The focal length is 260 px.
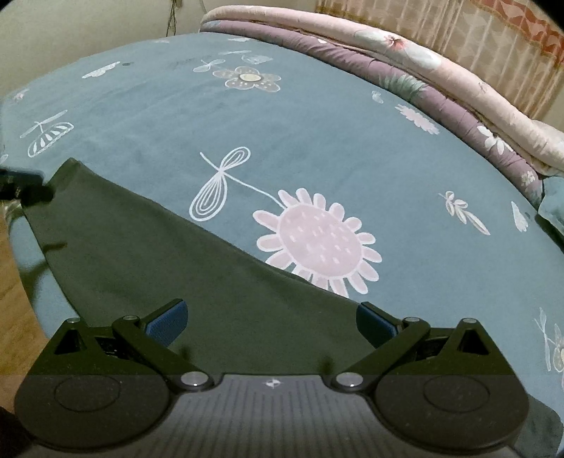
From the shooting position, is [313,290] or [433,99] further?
[433,99]

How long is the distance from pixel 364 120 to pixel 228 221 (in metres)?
0.414

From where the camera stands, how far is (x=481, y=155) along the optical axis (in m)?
0.615

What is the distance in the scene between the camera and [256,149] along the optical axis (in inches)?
13.85

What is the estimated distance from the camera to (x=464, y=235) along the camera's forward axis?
0.336m

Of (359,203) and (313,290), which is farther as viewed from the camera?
(359,203)

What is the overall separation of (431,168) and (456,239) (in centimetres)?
18.6

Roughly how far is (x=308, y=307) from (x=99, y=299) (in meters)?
0.184

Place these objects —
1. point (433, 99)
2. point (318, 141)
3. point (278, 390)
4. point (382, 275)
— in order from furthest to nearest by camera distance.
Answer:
point (433, 99)
point (318, 141)
point (382, 275)
point (278, 390)

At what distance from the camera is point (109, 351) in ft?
0.254

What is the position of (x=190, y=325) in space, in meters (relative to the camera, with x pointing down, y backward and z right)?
(0.066, -0.195, -0.066)

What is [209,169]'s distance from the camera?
0.310m

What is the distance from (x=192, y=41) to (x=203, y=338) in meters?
1.074

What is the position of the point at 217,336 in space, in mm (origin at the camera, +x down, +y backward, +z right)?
(74, -193, -44)

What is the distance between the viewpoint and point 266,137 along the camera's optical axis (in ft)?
1.233

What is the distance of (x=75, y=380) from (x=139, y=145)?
0.354 m

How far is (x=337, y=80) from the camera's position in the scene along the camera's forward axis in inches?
25.81

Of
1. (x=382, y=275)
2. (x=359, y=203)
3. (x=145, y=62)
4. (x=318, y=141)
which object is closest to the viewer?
(x=382, y=275)

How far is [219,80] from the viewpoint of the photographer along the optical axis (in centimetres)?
50.3

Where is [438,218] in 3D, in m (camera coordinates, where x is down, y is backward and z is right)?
(-0.036, -0.347, 0.254)

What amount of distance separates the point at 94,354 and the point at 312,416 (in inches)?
2.41

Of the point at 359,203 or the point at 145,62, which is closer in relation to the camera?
the point at 359,203

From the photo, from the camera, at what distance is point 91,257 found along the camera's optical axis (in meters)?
0.210
